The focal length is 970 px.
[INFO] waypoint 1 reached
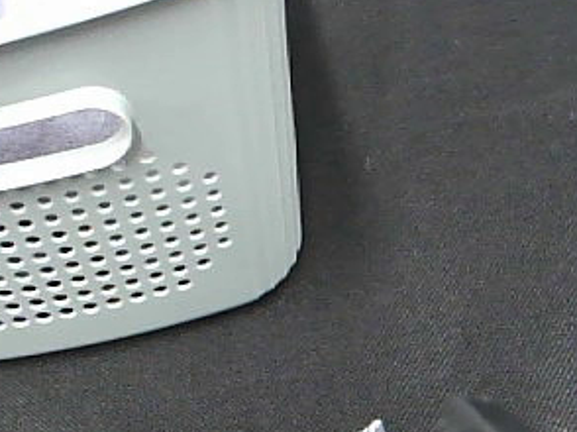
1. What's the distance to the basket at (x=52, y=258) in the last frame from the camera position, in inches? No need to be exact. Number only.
15
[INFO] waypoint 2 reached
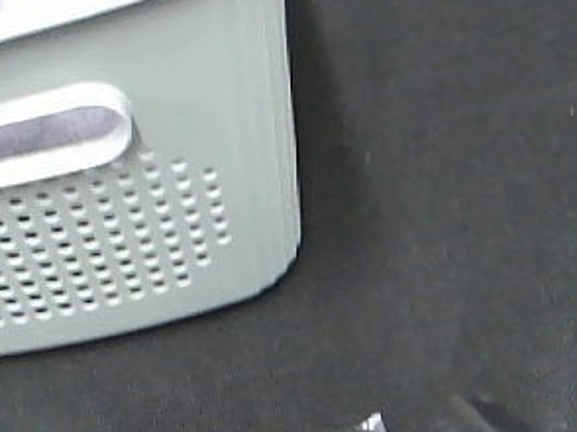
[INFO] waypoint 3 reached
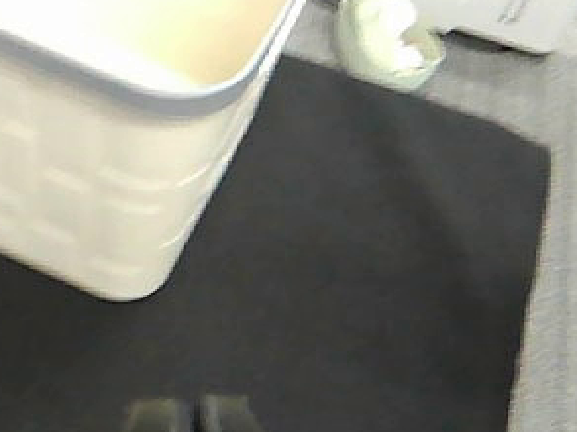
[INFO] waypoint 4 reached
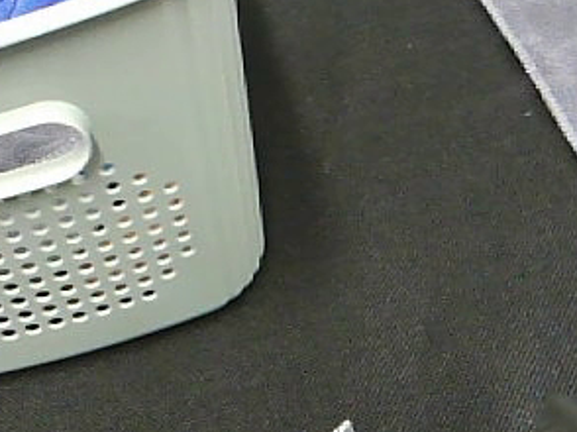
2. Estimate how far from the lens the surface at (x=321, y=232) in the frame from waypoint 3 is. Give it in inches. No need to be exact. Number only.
28
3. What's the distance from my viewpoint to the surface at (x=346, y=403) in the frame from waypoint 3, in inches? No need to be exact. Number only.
25
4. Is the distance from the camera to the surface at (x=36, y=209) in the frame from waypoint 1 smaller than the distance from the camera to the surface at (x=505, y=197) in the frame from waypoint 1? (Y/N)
Y
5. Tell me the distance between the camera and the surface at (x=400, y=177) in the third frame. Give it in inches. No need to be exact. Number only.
30
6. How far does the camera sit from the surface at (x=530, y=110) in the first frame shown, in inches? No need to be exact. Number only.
20
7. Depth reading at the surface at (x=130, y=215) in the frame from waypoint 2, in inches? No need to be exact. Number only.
15
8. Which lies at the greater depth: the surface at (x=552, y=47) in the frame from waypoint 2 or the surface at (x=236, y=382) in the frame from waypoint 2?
surface at (x=552, y=47) in the frame from waypoint 2
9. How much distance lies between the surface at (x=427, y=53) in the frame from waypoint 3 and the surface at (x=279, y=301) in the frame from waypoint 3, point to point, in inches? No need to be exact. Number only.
46
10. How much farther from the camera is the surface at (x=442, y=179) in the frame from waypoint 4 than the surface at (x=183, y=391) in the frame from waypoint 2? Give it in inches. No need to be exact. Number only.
3
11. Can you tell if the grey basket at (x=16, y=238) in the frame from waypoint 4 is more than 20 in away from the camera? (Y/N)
N
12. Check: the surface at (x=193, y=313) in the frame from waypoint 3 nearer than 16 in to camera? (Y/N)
N
